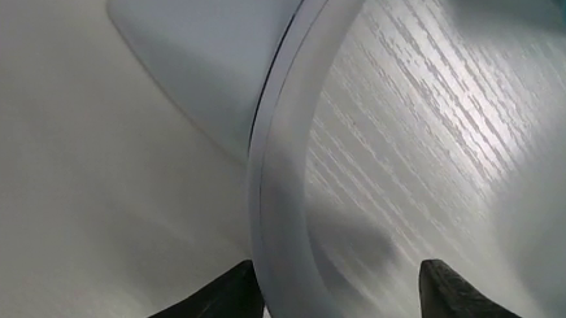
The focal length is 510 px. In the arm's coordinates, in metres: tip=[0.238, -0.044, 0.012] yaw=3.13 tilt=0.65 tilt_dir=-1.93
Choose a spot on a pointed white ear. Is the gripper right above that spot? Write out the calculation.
Pointed white ear: pixel (205, 29)
Spot straight below the gripper: (334, 259)
Error right in the image ≈ -0.033 m
Error up in the image ≈ 0.066 m
Image right, in the arm's axes = (cos(yaw), sin(yaw)) = (cos(3.13), sin(3.13)) = (-1.000, 0.012)
Image up, in the arm's axes = (-sin(yaw), cos(yaw)) = (-0.012, -1.000)
Move = error right · image right + error up · image up = -0.033 · (-1.000, 0.012) + 0.066 · (-0.012, -1.000) = (0.032, -0.066) m
Goal = tip + move = (0.238, -0.044) + (0.032, -0.066) = (0.270, -0.110) m
Distance to move = √(0.032² + (-0.066)²) = 0.073 m
Lined up (within 0.02 m)? 0.073 ≥ 0.02, so no
